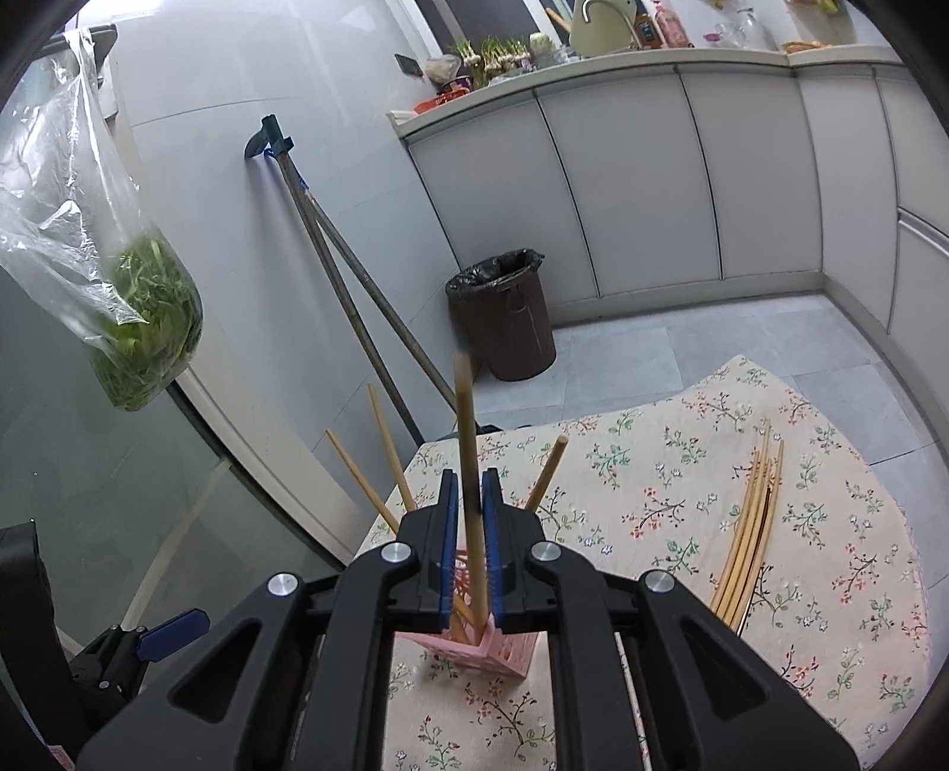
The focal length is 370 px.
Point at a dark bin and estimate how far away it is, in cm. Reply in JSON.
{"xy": [496, 298], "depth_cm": 85.9}
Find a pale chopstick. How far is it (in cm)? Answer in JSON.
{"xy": [400, 472], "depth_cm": 24.2}
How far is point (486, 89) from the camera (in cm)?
71.2
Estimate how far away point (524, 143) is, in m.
0.807
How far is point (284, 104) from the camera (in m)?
0.480
